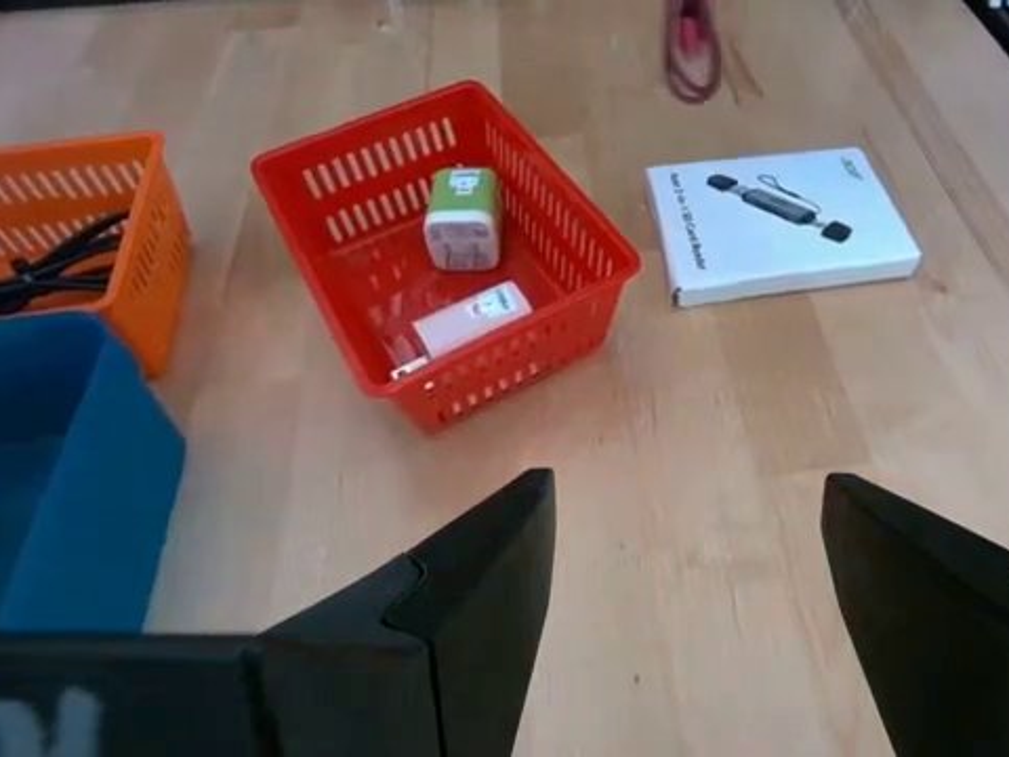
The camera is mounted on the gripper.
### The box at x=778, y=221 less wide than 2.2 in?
no

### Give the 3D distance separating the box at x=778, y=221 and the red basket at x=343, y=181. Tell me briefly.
My estimate is 8.3 in.

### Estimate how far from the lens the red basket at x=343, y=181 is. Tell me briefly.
Roughly 12.8 in from the viewpoint.

